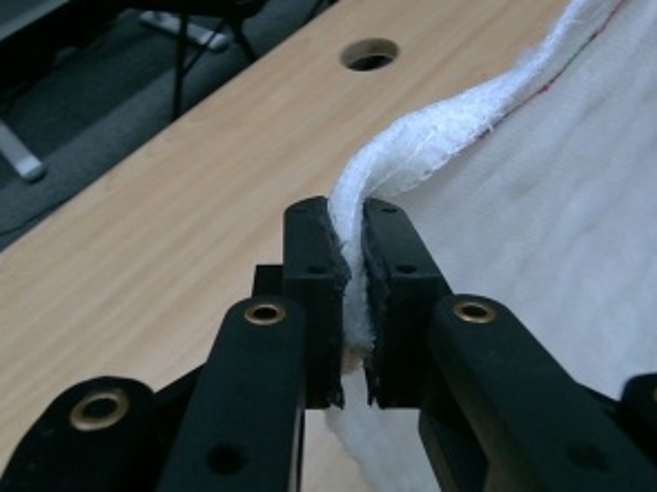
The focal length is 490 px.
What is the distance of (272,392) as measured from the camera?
0.193 ft

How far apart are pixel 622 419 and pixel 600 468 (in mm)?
15

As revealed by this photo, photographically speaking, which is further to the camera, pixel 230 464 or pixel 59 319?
pixel 59 319

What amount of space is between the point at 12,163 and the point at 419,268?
1.79 meters

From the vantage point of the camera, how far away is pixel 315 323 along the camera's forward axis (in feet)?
0.28

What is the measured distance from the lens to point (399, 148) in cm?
12.6

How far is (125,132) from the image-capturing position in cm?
157.3

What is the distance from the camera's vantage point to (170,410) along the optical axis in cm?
6.6

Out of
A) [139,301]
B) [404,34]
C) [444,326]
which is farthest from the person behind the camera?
[404,34]

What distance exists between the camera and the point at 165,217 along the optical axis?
330 millimetres

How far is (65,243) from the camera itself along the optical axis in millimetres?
329

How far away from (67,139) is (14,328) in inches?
60.79

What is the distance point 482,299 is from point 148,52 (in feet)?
6.87

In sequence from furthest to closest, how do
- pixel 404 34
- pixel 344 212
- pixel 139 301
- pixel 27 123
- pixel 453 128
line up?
pixel 27 123
pixel 404 34
pixel 139 301
pixel 453 128
pixel 344 212

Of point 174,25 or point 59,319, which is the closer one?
point 59,319

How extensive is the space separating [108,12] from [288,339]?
2423 millimetres

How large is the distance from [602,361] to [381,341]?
16.4 cm

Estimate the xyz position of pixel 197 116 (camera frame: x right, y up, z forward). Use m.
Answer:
(-0.109, 0.107, 0.398)

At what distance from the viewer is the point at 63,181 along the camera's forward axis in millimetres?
1466

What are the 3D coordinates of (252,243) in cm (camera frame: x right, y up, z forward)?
(-4.8, 0.1, 30.3)

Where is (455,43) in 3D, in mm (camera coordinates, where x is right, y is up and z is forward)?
(104, 167, 404)

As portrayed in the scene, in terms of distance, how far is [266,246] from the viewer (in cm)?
30.1

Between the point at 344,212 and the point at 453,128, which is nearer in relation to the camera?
the point at 344,212
